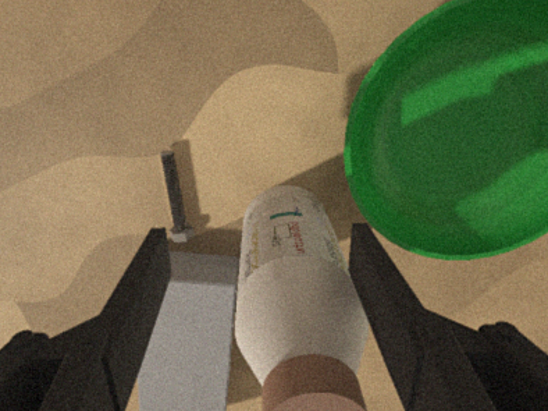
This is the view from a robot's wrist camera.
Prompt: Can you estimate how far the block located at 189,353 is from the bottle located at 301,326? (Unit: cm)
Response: 12.6 cm

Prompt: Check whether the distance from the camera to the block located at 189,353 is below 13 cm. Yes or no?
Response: no

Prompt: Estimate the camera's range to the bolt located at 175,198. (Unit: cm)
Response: 20.5 cm

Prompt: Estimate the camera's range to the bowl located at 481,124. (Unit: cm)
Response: 20.1 cm

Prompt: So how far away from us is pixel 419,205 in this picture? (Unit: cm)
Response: 21.2 cm

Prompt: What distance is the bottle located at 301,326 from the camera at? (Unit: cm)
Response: 12.0 cm

